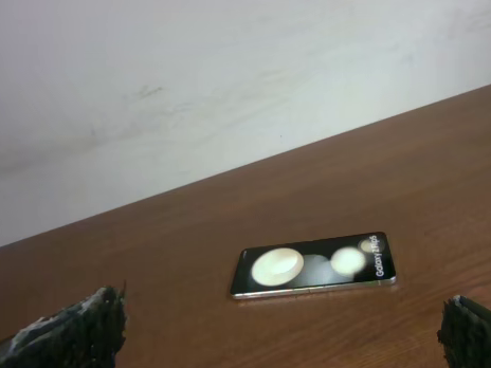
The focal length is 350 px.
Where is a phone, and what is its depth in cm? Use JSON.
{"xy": [344, 262], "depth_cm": 34.6}
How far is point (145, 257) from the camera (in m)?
0.46
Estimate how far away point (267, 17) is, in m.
0.54
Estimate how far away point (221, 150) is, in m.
0.61
